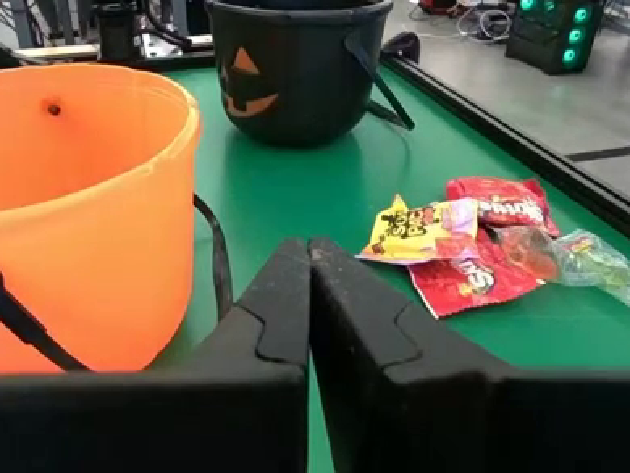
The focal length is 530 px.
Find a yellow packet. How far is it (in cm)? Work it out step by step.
Pixel: (419, 236)
Edge pixels: (372, 230), (477, 230)
Size in pixels = 477 − 372 = 105 px
Physical size ≈ 6.9 cm
Depth = focal length × physical size / size in pixels = 530 × 6.9 / 105 = 34.8 cm
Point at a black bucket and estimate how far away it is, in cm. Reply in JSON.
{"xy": [296, 28], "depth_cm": 44.1}
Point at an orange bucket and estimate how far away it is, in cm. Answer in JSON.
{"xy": [16, 168], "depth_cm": 33.8}
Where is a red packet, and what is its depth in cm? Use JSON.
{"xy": [512, 200], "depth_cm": 39.7}
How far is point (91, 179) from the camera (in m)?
0.351
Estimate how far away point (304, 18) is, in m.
0.437
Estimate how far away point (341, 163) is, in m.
0.493
